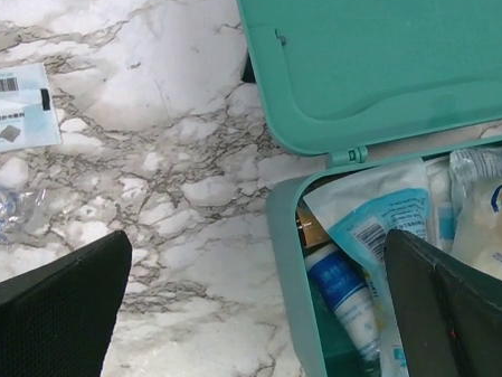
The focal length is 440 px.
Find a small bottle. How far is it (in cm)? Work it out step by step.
Pixel: (340, 285)
Edges: (335, 315), (369, 294)
Span in the image = √((369 − 335)² + (315 − 294)²) = 40 px
Actual span ≈ 2.8 cm
Depth = focal length × actual span ÷ span in the image = 440 × 2.8 ÷ 40 = 30.8 cm
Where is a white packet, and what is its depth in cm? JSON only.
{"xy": [494, 238], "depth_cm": 27.0}
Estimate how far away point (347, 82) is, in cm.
26.1
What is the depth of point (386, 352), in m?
0.270
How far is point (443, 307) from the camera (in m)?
0.099
